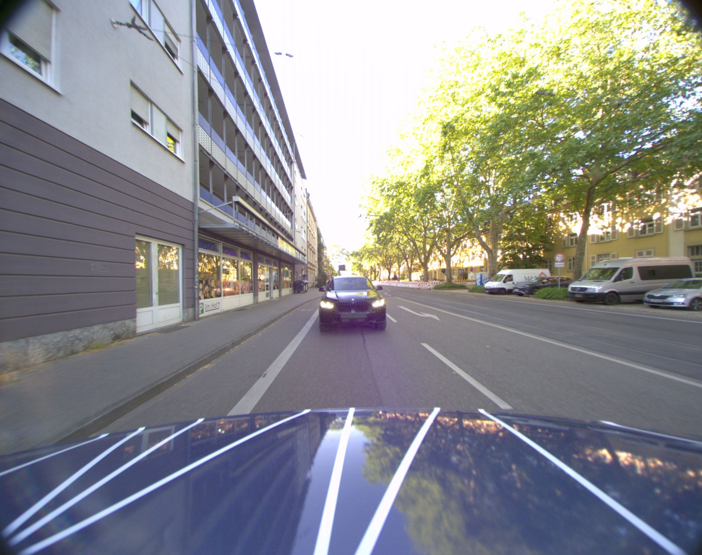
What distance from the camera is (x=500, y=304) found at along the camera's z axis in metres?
14.6

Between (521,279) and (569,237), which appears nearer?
(521,279)

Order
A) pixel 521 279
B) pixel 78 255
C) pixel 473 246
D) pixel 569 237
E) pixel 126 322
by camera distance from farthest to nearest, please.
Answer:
pixel 473 246 → pixel 569 237 → pixel 521 279 → pixel 126 322 → pixel 78 255

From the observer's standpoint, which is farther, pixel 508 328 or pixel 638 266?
pixel 638 266

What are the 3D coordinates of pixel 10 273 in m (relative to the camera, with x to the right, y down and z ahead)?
(-4.98, -0.06, 3.71)

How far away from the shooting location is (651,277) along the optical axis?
13802mm

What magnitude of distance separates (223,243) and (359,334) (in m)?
7.10

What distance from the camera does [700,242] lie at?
63.5ft

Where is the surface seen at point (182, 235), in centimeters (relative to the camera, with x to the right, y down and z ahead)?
(-522, -130, 785)

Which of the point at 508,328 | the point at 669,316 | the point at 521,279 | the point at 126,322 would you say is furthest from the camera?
the point at 521,279

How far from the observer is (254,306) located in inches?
551

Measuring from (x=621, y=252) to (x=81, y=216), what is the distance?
1491 inches

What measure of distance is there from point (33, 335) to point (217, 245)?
24.0 ft

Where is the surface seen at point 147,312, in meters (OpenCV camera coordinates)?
(-5.28, 0.92, 6.57)

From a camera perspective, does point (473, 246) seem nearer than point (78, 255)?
No

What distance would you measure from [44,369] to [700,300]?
71.3ft

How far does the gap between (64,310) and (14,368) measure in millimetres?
1026

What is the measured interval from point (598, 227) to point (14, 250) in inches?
1566

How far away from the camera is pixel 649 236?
22.6 m

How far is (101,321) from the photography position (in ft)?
16.7

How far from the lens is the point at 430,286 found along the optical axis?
145 feet

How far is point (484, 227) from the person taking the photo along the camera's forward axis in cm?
4132

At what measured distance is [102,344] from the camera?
5107 millimetres
